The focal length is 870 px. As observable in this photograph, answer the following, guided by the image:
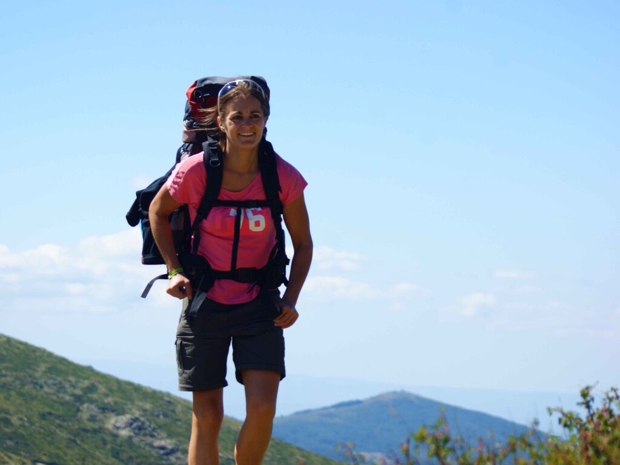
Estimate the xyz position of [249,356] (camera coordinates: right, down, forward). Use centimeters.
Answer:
(-39, 81, 568)

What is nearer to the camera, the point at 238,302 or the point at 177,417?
the point at 238,302

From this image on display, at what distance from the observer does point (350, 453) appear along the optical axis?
441 cm

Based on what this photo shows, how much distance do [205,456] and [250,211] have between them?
5.52 ft

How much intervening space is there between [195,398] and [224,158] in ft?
5.41

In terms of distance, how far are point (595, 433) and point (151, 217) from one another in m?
3.14

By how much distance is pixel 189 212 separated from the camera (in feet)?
19.5

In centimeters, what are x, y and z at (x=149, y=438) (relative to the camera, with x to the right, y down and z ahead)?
(-811, 1041, 4397)

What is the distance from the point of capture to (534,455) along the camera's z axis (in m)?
4.43

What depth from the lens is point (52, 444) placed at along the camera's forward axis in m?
35.2

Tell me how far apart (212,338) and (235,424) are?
1717 inches

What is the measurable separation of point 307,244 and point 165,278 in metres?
1.03

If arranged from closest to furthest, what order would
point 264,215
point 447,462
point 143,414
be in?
point 447,462 → point 264,215 → point 143,414

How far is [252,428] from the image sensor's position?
18.4ft

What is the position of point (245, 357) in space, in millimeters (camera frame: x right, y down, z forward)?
(-423, 821, 5699)

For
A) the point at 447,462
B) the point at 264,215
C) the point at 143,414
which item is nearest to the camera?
the point at 447,462

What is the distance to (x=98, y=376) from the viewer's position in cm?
5078

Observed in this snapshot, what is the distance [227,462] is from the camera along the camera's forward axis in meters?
39.7

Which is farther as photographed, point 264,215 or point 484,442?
point 264,215

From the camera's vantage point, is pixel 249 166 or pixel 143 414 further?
pixel 143 414

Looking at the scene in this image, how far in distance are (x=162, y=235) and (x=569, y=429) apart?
9.57ft

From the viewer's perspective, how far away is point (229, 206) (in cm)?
568

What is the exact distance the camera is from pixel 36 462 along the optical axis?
30828mm
